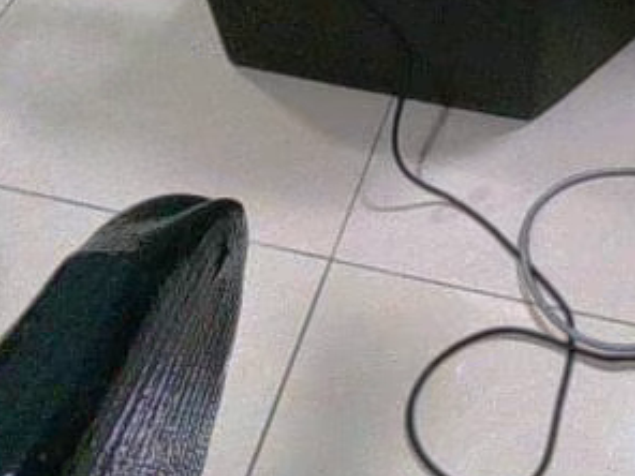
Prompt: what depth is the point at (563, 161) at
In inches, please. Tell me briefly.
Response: The range from the camera to the point at (563, 161) is 35.3 inches.

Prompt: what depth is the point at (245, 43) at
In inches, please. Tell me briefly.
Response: The range from the camera to the point at (245, 43) is 39.6 inches.

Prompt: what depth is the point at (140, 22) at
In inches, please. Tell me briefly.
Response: The range from the camera to the point at (140, 22) is 43.9 inches.

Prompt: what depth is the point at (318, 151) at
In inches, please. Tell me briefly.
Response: The range from the camera to the point at (318, 151) is 37.8 inches.

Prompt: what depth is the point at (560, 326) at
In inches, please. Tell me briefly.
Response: The range from the camera to the point at (560, 326) is 31.8 inches.

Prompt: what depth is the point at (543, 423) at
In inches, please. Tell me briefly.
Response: The range from the camera to the point at (543, 423) is 30.3 inches.

